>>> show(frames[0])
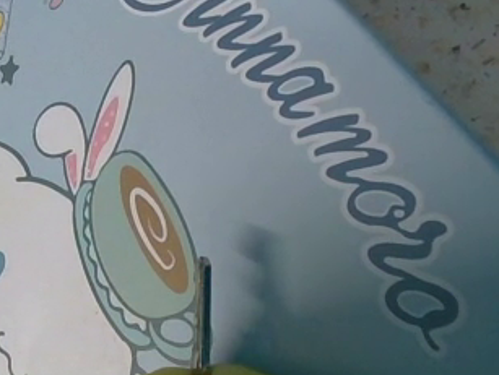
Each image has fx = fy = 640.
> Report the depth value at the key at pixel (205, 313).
0.093 m
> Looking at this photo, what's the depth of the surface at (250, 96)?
0.098 m
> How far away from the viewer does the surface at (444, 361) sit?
0.081 m
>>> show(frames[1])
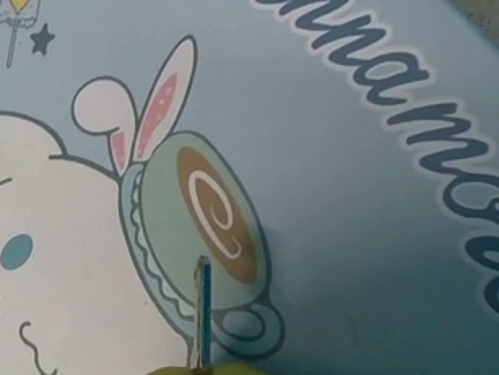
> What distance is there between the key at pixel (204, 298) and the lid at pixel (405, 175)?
0.035 m
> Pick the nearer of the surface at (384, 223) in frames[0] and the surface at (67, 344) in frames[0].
The surface at (384, 223) in frames[0]
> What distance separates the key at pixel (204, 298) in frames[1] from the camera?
0.098 m
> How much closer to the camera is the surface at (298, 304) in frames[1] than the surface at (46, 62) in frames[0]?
0.026 m
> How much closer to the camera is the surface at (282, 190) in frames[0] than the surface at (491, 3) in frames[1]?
0.070 m
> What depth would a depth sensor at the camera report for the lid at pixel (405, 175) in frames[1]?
0.090 m
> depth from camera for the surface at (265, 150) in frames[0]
0.096 m
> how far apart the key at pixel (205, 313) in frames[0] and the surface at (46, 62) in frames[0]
0.061 m
